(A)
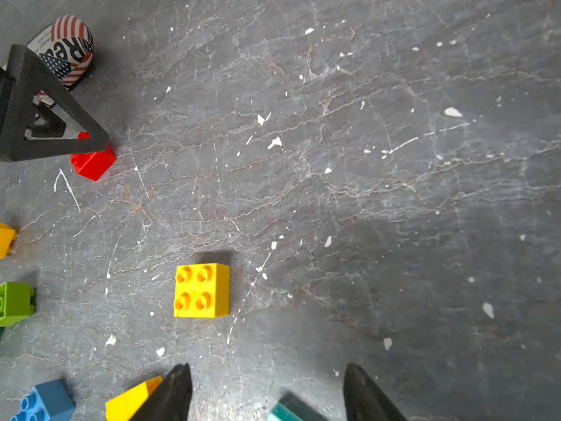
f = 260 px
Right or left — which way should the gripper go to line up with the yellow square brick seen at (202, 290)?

left

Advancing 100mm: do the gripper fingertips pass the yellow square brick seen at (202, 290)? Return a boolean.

True

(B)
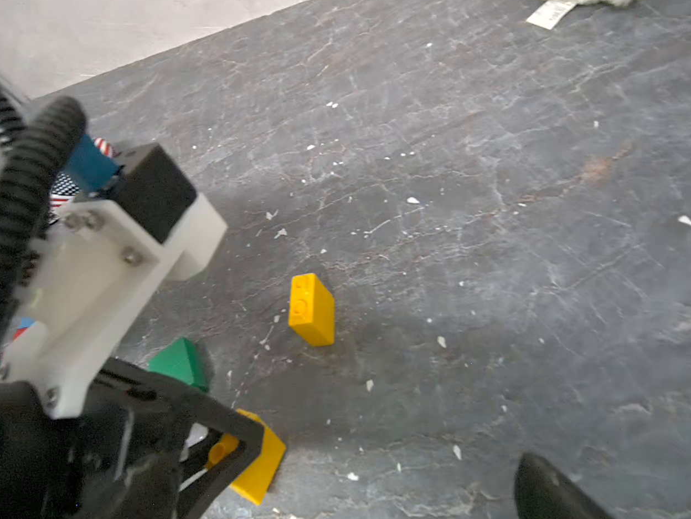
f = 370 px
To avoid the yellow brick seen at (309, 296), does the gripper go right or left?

right

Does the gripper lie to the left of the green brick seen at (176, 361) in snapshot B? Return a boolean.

False

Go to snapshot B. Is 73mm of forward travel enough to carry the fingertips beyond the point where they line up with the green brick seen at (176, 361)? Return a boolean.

False

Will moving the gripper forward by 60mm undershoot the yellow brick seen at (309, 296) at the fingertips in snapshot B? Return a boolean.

True

